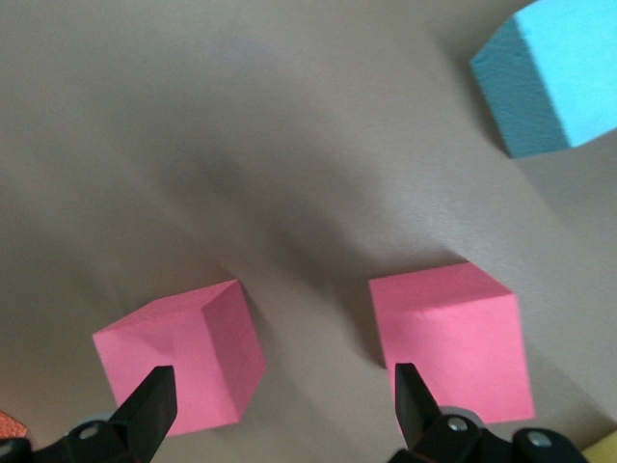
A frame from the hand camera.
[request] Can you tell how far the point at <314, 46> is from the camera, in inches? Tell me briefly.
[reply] The depth of the point at <314, 46> is 8.2 inches.
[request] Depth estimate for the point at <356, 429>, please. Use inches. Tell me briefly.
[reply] The point at <356, 429> sits 9.2 inches from the camera.
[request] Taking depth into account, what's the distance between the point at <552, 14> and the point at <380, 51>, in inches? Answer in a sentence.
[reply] Going straight from the point at <552, 14> to the point at <380, 51> covers 3.3 inches.
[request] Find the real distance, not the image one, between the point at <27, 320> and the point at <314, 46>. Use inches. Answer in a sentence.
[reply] The distance from the point at <27, 320> to the point at <314, 46> is 10.0 inches.
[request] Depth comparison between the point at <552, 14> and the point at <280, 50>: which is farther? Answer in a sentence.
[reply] Ranking the point at <552, 14> and the point at <280, 50> by depth, the farther comes out as the point at <280, 50>.
